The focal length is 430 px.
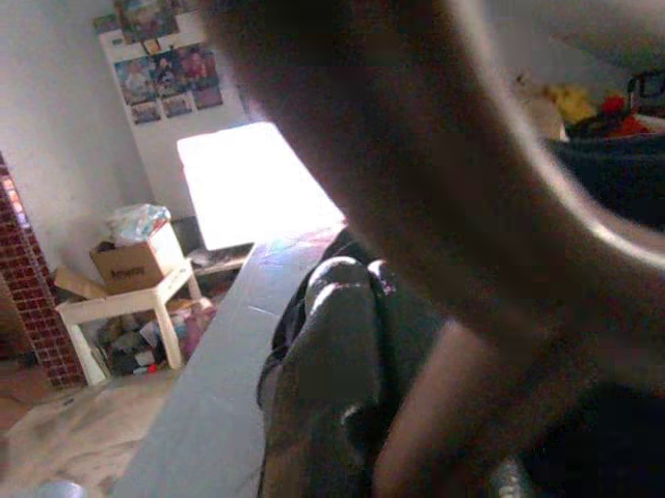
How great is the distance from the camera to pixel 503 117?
0.05 m

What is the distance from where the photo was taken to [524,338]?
0.178 feet

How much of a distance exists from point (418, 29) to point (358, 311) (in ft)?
0.14

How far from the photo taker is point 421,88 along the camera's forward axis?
51 mm

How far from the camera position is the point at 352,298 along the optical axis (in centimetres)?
7.1

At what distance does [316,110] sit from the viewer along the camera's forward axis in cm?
5.6

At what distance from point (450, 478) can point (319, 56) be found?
64 millimetres

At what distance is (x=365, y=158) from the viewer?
0.05 meters

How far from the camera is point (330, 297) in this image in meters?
0.07

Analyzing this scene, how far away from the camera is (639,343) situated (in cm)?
5.3

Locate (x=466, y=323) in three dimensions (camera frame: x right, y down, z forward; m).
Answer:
(0.017, 0.010, 0.056)

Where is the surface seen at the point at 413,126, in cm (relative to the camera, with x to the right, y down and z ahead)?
(0.9, -1.5, 5.2)

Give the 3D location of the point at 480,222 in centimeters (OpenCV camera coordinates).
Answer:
(1.8, -0.3, 5.3)

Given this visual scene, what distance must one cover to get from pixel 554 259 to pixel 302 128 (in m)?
0.04

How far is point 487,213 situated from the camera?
53 millimetres

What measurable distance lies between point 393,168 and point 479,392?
3.2 centimetres

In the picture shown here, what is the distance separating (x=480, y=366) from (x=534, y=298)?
0.01 metres

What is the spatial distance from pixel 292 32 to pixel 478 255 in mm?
38
